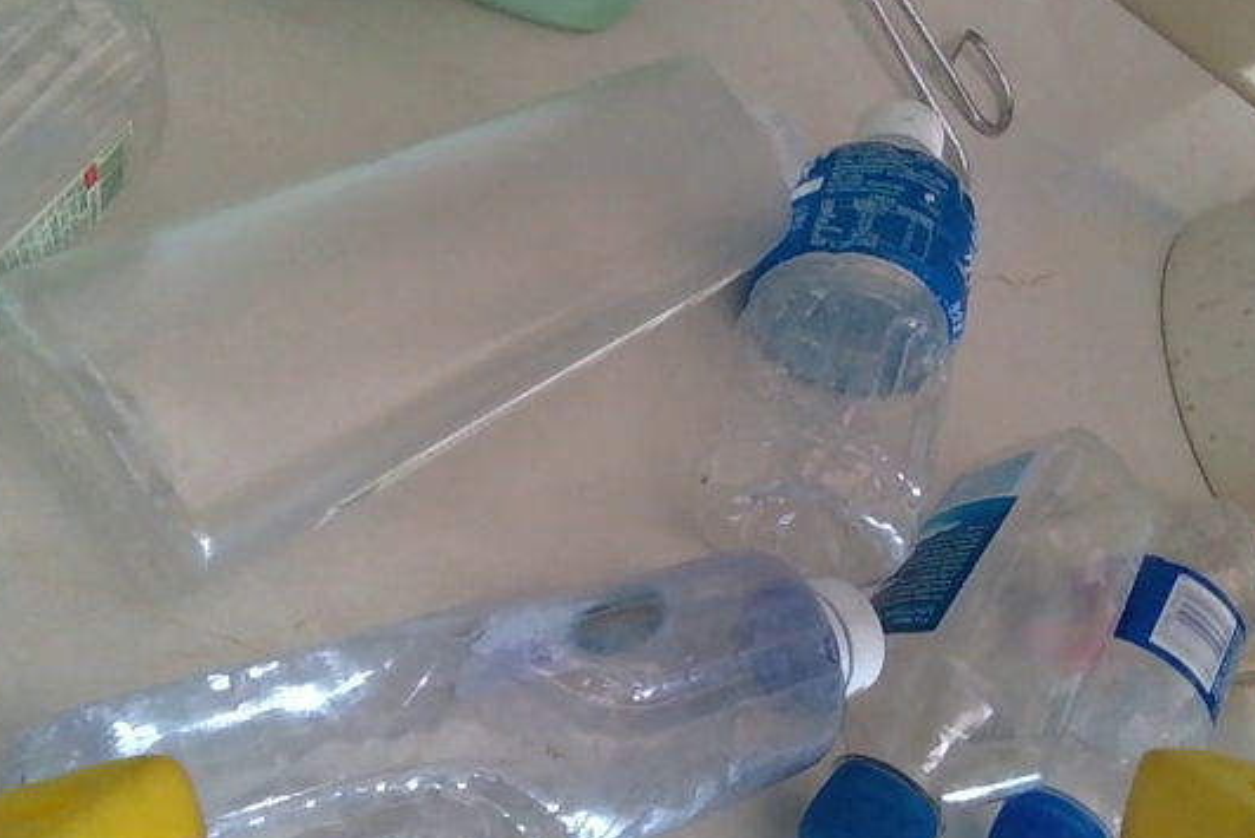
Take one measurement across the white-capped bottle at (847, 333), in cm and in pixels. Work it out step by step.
Actual size ≈ 5.7 cm
Endpoints: (743, 309), (950, 358)
Size in pixels = √((950 − 743)² + (358 − 309)²) = 213 px
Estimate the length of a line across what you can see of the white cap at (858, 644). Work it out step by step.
Actual size ≈ 2.8 cm
Endpoints: (837, 579), (872, 684)
Size in pixels = √((872 − 837)² + (684 − 579)²) = 111 px
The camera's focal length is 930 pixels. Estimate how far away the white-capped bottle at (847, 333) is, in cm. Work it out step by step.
Depth = focal length × actual size ÷ size in pixels = 930 × 5.7 ÷ 213 = 24.9 cm
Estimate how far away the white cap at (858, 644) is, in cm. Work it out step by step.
Depth = focal length × actual size ÷ size in pixels = 930 × 2.8 ÷ 111 = 23.5 cm
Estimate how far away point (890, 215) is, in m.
0.253
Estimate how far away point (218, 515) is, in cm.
14.4
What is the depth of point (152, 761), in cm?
8.8
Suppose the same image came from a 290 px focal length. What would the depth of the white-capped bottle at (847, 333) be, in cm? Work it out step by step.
Depth = focal length × actual size ÷ size in pixels = 290 × 5.7 ÷ 213 = 7.8 cm
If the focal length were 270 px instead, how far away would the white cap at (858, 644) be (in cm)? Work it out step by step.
Depth = focal length × actual size ÷ size in pixels = 270 × 2.8 ÷ 111 = 6.8 cm
